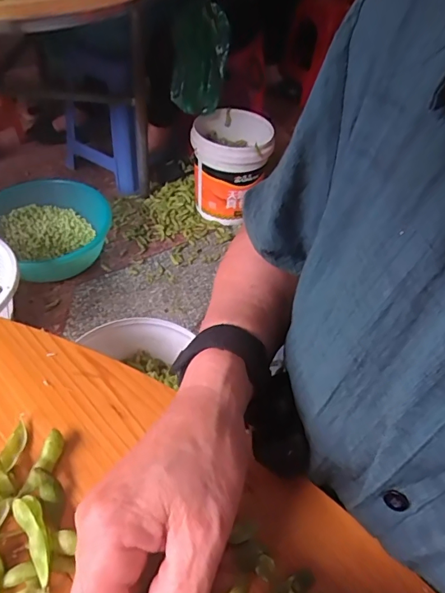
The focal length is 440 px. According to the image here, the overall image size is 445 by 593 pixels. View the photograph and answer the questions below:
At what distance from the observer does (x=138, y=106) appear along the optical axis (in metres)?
1.633

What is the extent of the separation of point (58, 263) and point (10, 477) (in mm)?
1099

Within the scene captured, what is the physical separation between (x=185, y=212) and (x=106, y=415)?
1.523 metres

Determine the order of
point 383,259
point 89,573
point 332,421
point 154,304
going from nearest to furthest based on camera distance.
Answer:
point 89,573
point 383,259
point 332,421
point 154,304

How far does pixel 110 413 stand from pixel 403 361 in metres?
0.197

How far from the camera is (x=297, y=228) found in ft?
0.989

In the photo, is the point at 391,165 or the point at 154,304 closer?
the point at 391,165

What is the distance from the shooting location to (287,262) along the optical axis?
0.321m

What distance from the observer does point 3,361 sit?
32.8 centimetres

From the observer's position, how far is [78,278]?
56.05 inches

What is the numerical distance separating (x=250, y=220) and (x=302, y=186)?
0.063 m

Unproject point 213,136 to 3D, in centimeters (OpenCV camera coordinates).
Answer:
(-3.7, -64.4, 177.6)

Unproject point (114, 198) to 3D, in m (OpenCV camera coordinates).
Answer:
(-0.459, -0.419, 1.878)

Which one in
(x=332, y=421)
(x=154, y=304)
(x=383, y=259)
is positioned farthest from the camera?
(x=154, y=304)

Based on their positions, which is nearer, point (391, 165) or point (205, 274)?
point (391, 165)

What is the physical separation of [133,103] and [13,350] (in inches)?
58.19

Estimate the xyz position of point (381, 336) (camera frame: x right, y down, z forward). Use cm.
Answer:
(8.0, 2.0, 22.2)

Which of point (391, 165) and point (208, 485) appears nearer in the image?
point (208, 485)

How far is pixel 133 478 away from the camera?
19.7 cm

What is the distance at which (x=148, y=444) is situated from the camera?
21.1 centimetres

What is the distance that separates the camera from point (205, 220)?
175.5cm

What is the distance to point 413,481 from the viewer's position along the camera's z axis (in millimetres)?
225

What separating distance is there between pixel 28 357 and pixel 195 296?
43.51 inches
